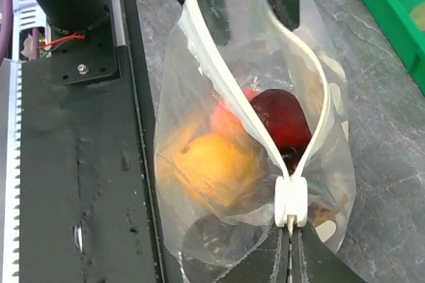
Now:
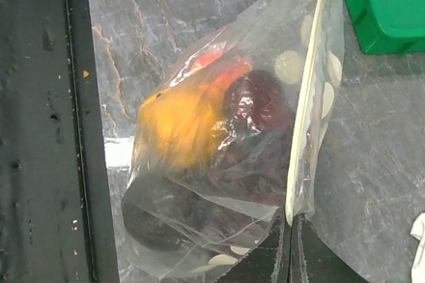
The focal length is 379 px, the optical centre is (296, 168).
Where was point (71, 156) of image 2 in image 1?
[150, 266]
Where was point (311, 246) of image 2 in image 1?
on the gripper
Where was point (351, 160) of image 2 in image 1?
out of view
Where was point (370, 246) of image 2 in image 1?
out of view
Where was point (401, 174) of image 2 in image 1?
out of view
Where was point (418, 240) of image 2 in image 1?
out of view
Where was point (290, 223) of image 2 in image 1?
on the gripper
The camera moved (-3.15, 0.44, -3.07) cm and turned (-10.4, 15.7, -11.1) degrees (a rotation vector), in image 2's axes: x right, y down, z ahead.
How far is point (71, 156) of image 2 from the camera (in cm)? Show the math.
Match in image 1: (150, 266)
Lens distortion: small
Without the rotation = (150, 266) rotated by (10.4, -15.7, 11.1) degrees = (7, 161)
Parallax in x = 7 - 71 = -64 px
Pixels from centre = 7 - 296 = -289 px
Depth = (focal length * move right - pixels from centre * move ahead) / parallax = (379 * (-3.15) - (-289) * (-3.07)) / (-64) = (-1193.85 - 887.23) / (-64) = -2081.08 / (-64) = 32.5 cm
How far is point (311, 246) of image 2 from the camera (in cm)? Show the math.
Match in image 1: it moves with the camera, so can't triangulate
Depth ~ 10.4 cm
